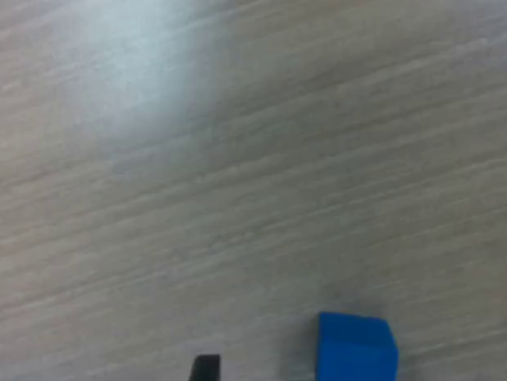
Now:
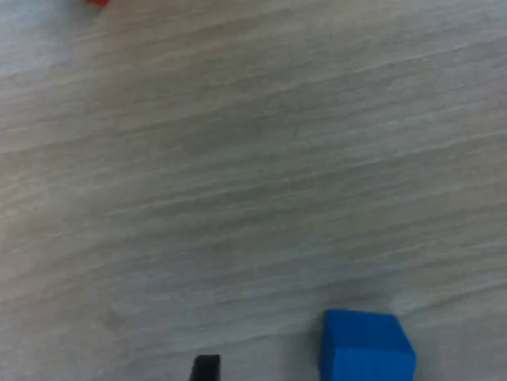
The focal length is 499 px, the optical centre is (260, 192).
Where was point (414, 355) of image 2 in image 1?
moved
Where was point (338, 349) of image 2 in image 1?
moved
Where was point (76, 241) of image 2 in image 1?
out of view
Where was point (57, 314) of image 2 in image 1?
out of view
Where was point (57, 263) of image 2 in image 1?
out of view
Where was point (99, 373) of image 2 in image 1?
out of view
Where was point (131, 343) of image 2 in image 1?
out of view
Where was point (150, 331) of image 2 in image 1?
out of view
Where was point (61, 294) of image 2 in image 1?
out of view
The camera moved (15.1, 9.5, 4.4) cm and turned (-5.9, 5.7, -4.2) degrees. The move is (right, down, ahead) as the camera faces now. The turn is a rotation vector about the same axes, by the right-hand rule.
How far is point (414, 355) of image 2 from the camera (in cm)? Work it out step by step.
Match in image 1: it moved, so can't triangulate
Depth by eye ≈ 15.4 cm
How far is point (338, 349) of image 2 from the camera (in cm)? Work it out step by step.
Match in image 1: it moved, so can't triangulate
Depth by eye ≈ 15.4 cm
